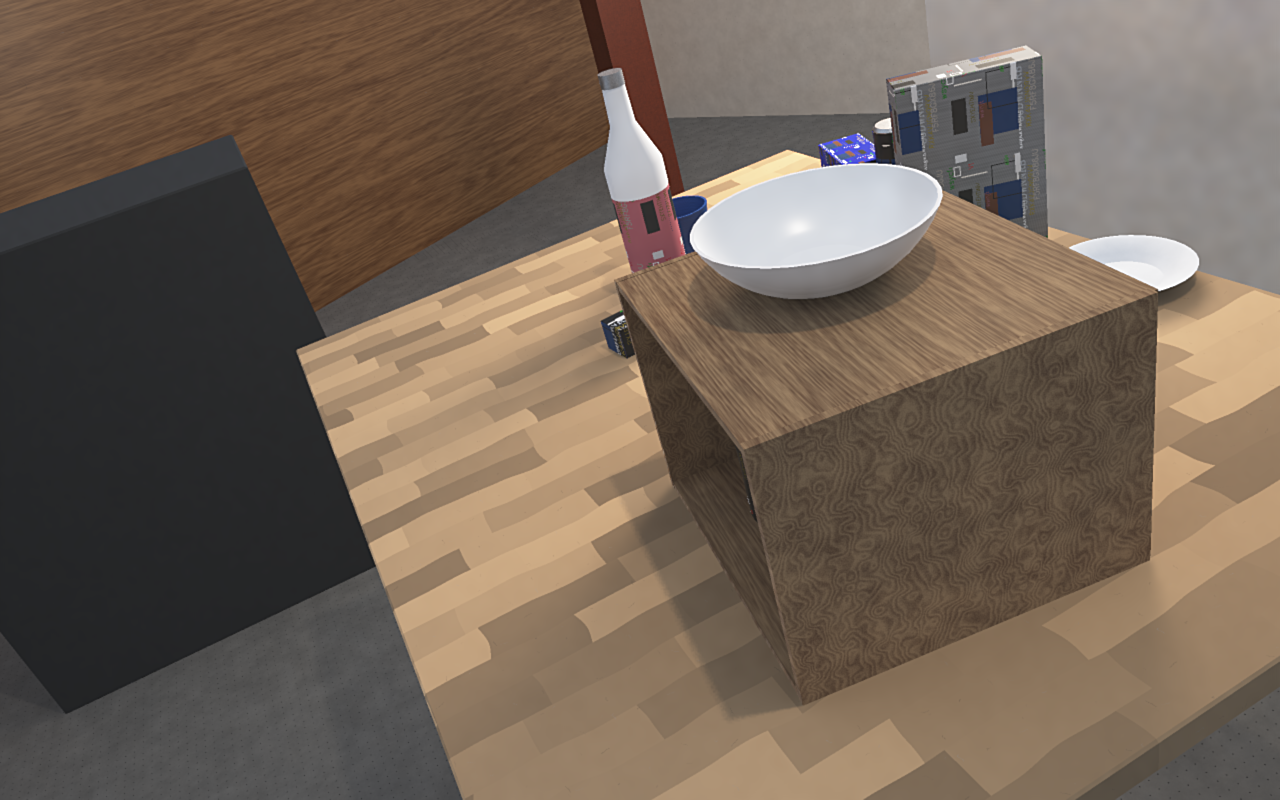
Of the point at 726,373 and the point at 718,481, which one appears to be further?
the point at 718,481

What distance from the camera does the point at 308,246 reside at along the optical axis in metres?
3.867

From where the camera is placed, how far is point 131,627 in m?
2.133

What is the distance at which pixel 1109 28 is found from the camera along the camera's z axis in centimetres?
140.3

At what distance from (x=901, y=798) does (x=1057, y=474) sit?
0.770ft

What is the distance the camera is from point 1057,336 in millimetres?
596

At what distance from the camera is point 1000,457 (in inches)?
24.71

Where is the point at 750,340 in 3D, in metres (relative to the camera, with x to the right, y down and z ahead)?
(0.078, -0.042, 0.680)

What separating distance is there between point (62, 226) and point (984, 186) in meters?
1.647

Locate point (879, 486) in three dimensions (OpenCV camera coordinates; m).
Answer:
(0.151, 0.055, 0.610)

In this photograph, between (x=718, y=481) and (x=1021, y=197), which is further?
(x=1021, y=197)

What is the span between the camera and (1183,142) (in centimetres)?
137.2

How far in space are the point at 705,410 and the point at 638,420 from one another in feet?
0.540

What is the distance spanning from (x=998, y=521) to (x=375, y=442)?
0.757 m

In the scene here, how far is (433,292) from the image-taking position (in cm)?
379.9

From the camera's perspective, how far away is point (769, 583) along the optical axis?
781 millimetres

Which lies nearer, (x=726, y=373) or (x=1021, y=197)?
(x=726, y=373)
